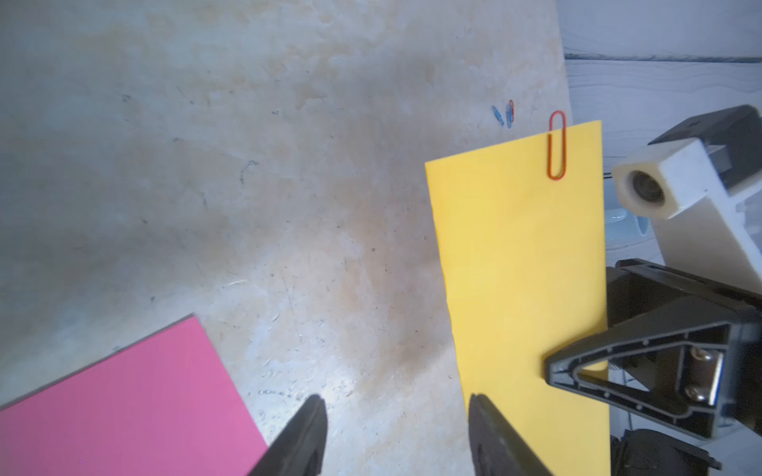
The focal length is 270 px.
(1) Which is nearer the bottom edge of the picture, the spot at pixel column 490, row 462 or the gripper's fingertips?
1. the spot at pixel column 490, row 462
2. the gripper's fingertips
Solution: 1
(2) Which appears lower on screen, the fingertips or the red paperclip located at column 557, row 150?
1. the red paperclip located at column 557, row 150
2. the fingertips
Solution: 2
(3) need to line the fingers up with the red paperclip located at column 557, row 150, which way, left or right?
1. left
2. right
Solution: 2
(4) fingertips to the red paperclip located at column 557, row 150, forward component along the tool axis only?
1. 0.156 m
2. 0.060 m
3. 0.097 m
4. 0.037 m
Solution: 2
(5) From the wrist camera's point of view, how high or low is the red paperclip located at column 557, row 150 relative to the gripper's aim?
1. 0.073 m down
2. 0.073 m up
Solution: 2
